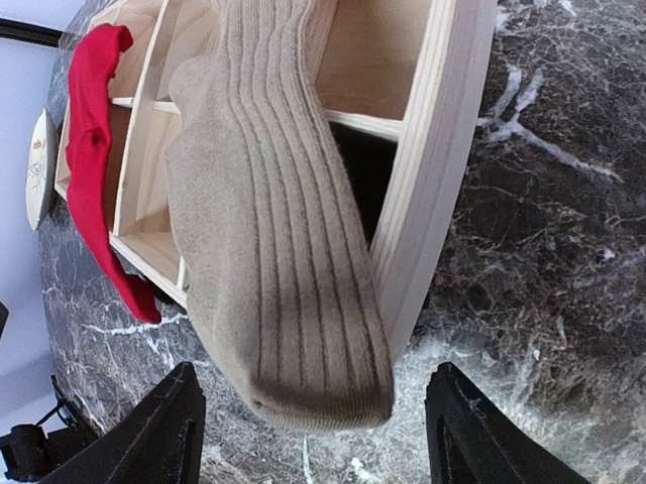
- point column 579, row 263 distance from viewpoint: 0.096 meters
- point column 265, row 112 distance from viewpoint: 0.092 meters
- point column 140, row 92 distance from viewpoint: 0.150 meters
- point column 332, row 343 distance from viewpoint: 0.086 meters
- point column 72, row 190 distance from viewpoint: 0.188 meters
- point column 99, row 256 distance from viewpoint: 0.184 meters
